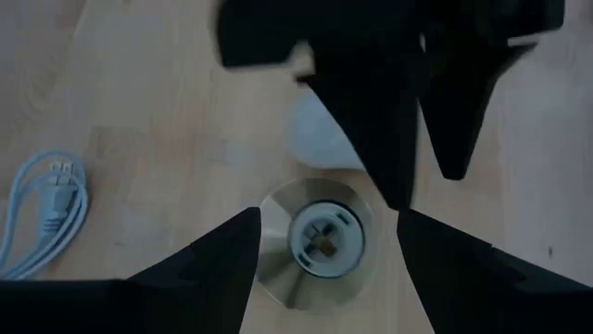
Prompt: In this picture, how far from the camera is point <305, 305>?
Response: From the lens, point <305, 305> is about 218 mm away.

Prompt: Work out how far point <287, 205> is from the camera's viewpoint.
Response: The camera is separated from point <287, 205> by 236 mm.

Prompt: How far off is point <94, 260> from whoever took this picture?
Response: Seen from the camera, point <94, 260> lies at a depth of 220 mm.

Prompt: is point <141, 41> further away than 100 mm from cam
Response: yes

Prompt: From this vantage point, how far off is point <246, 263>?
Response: Along the camera's viewing axis, point <246, 263> is 87 mm out.

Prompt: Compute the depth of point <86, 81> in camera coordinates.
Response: The camera's distance to point <86, 81> comes out to 258 mm.

